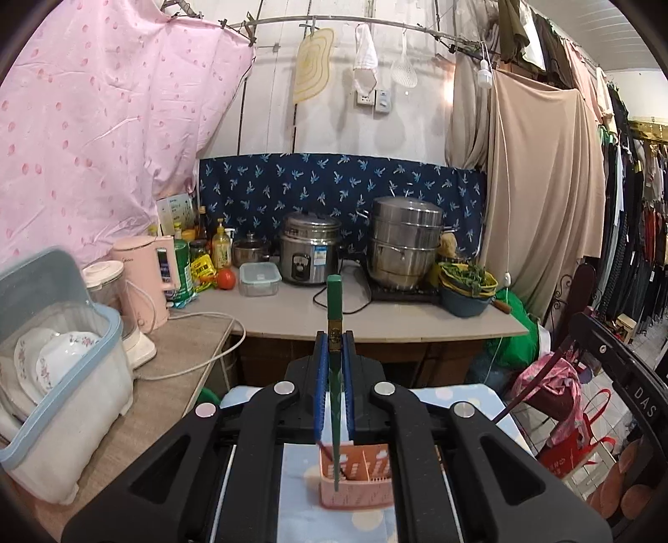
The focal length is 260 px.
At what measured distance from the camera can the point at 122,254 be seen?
481 mm

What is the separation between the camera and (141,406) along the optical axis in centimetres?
34.7

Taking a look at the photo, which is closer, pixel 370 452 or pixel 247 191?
pixel 370 452

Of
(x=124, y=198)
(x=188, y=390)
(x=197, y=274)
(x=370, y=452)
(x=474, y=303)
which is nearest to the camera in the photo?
(x=370, y=452)

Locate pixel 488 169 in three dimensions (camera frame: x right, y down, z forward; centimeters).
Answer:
(76.2, -50.1, 103.6)

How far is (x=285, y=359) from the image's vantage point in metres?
0.890

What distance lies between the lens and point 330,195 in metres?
1.157

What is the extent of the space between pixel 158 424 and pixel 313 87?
46.40 inches

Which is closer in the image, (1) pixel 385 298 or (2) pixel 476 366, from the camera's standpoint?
(1) pixel 385 298

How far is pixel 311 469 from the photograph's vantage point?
1.188ft

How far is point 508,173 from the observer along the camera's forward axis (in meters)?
0.972

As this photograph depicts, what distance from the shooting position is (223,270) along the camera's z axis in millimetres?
920

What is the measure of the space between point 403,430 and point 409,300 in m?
0.929

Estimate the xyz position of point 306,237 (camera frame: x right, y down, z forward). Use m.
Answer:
(-0.104, -0.125, 0.943)

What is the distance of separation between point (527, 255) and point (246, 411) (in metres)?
1.522

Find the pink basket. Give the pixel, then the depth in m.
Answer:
(356, 475), 0.315 m

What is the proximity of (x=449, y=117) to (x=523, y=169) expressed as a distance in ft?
1.636

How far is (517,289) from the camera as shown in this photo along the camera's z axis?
1.249 metres
